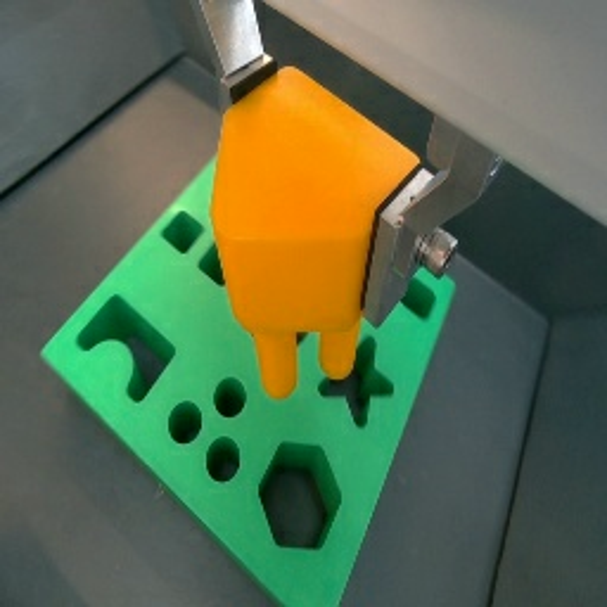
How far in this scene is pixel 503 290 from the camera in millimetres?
388

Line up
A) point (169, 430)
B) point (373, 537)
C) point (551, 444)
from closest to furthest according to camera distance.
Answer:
point (169, 430)
point (373, 537)
point (551, 444)

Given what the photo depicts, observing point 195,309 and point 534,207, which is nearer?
point 195,309

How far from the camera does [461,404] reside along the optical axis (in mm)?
330

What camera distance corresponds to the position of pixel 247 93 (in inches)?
5.41

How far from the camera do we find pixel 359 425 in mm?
277

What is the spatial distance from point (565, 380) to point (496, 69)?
34.8 centimetres

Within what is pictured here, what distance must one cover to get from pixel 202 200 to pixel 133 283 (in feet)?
0.266

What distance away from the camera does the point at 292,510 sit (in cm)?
27.6

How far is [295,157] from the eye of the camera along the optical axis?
12.1cm

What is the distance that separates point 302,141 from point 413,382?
0.195 meters

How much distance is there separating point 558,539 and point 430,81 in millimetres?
296

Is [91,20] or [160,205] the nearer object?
[160,205]

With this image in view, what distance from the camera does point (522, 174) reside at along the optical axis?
1.110ft

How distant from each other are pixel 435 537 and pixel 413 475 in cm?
3.6

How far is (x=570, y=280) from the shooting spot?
35.2cm

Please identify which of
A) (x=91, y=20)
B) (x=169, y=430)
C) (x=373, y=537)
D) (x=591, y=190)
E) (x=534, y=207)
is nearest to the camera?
(x=591, y=190)

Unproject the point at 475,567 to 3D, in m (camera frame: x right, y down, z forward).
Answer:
(0.135, 0.150, 0.277)

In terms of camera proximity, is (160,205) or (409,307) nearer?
(409,307)

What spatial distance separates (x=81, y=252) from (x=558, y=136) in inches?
14.72

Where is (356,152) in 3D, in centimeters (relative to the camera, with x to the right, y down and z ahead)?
(2.0, -3.7, 12.2)

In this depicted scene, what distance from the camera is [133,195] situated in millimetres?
377

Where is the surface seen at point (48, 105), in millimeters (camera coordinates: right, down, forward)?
(-256, -153, 378)
